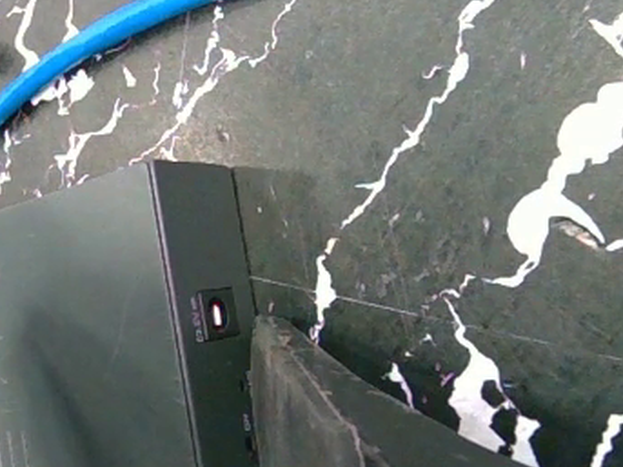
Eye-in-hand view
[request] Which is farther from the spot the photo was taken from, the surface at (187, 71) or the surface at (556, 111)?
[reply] surface at (187, 71)
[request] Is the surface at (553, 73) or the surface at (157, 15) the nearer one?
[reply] surface at (553, 73)
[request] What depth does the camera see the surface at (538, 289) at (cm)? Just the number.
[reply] 13.2
